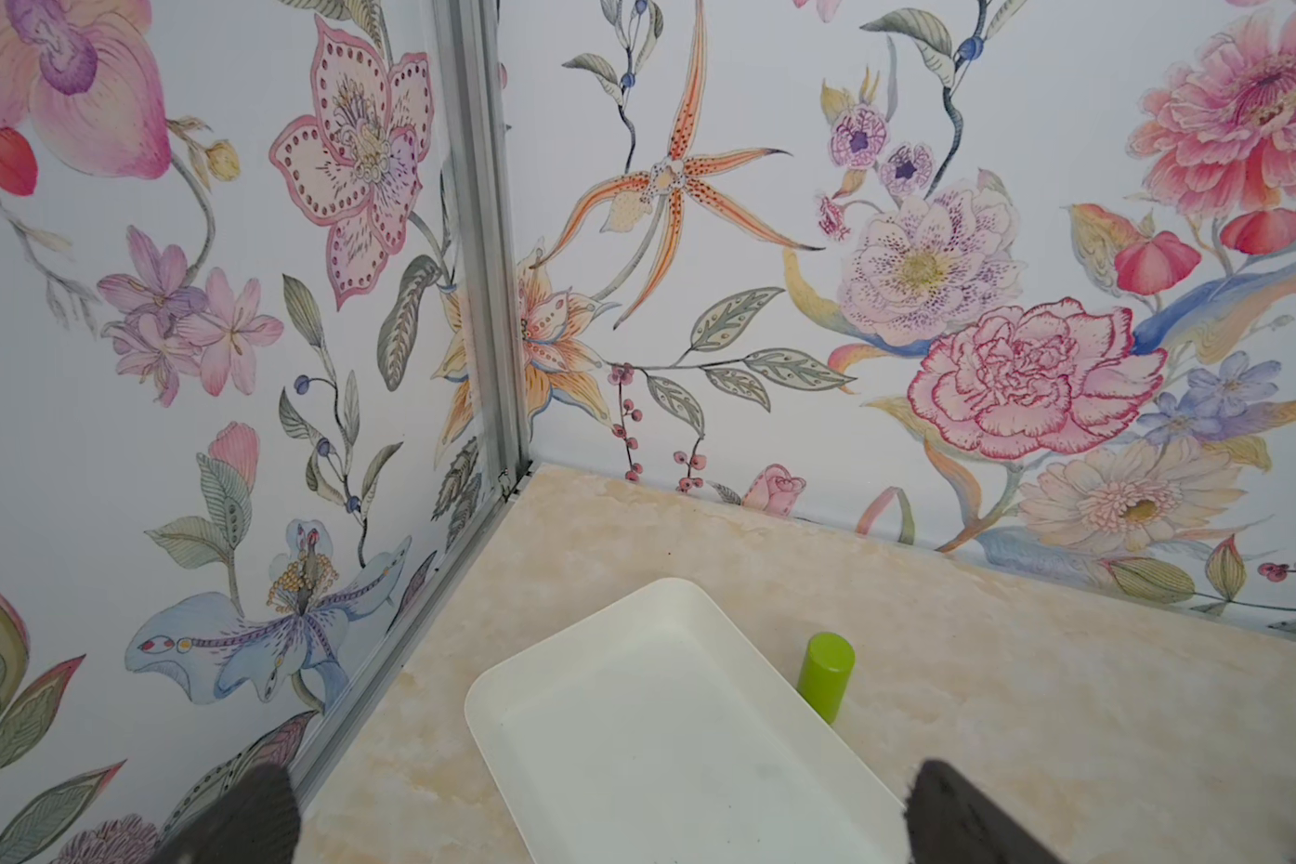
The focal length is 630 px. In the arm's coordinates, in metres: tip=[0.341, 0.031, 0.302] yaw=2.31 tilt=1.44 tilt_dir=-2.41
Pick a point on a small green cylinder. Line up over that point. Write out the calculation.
Small green cylinder: at (827, 665)
Where the gripper would land: below the picture
Error right in the picture ≈ 0.146 m
Error up in the picture ≈ 0.204 m
Picture right, in the arm's axes = (cos(yaw), sin(yaw)) = (cos(2.31), sin(2.31)) = (-0.674, 0.739)
Picture up, in the arm's axes = (-sin(yaw), cos(yaw)) = (-0.739, -0.674)
Move = error right × picture right + error up × picture up = 0.146 × (-0.674, 0.739) + 0.204 × (-0.739, -0.674) = (-0.249, -0.030) m
Goal = tip + move = (0.341, 0.031) + (-0.249, -0.030) = (0.092, 0.001) m
Length of the move = √((-0.249)² + (-0.030)²) = 0.251 m
Lined up already (within 0.02 m)? 0.251 ≥ 0.02, so no
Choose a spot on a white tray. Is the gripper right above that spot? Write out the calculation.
White tray: at (709, 824)
Where the gripper would land: below the picture
Error right in the picture ≈ 0.067 m
Error up in the picture ≈ 0.140 m
Picture right, in the arm's axes = (cos(yaw), sin(yaw)) = (cos(2.31), sin(2.31)) = (-0.674, 0.739)
Picture up, in the arm's axes = (-sin(yaw), cos(yaw)) = (-0.739, -0.674)
Move = error right × picture right + error up × picture up = 0.067 × (-0.674, 0.739) + 0.140 × (-0.739, -0.674) = (-0.149, -0.045) m
Goal = tip + move = (0.341, 0.031) + (-0.149, -0.045) = (0.192, -0.014) m
Length of the move = √((-0.149)² + (-0.045)²) = 0.156 m
Lined up (within 0.02 m)? 0.156 ≥ 0.02, so no
